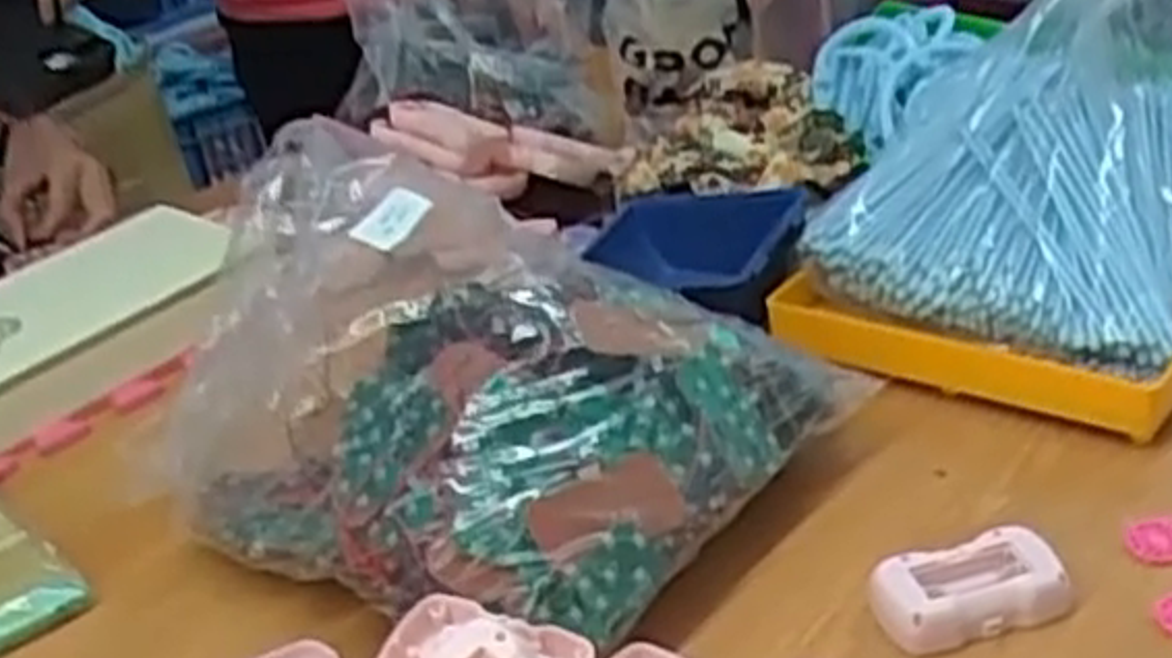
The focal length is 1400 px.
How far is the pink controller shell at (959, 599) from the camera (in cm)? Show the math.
Opposite edges: (875, 616), (1064, 564)
Physical size ≈ 9.5 cm
Size in the image = sqrt((1064 - 875)^2 + (616 - 564)^2) = 196 px
Depth = focal length * physical size / size in the image = 1400 * 9.5 / 196 = 67.9 cm
